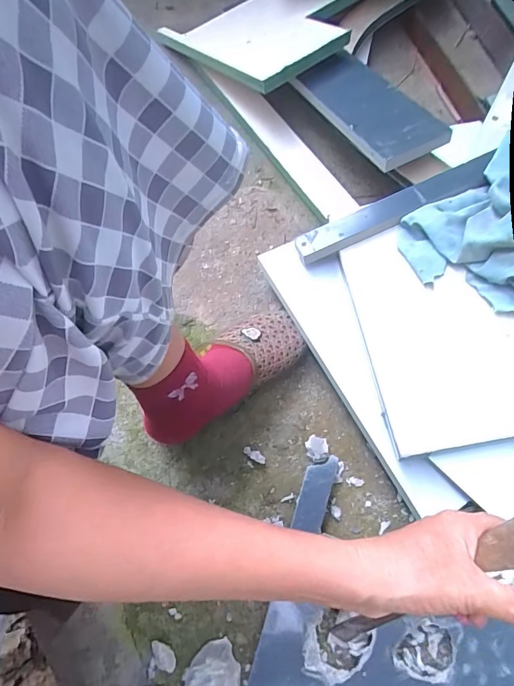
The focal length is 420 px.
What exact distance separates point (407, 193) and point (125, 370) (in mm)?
393

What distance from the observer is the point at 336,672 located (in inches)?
15.37

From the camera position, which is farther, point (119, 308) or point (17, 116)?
point (119, 308)

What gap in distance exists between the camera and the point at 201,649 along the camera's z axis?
40.7 cm

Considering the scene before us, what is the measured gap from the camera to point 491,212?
1.492ft

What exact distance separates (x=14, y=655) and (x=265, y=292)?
631 mm

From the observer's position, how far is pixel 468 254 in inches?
17.68

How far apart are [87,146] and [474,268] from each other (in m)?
0.41

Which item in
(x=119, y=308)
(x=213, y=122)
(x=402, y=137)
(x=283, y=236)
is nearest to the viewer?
(x=119, y=308)

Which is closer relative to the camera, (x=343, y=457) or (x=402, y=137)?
(x=343, y=457)

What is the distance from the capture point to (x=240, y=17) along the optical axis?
0.81 metres

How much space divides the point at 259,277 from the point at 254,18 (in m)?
0.57

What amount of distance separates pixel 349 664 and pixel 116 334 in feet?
1.24

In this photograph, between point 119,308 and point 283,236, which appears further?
point 283,236

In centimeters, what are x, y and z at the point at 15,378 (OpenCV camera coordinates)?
(-11.5, 1.7, 19.9)

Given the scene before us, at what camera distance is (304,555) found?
0.808ft

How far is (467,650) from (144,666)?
303 millimetres

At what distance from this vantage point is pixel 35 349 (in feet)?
0.65

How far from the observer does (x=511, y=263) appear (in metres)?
0.42

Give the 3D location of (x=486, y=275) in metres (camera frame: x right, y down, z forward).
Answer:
(0.242, -0.071, 0.442)

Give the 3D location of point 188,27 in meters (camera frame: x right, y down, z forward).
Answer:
(-0.134, -0.616, 0.820)

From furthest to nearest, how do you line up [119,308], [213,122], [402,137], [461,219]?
[402,137], [461,219], [213,122], [119,308]

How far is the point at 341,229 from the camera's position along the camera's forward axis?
0.50 meters
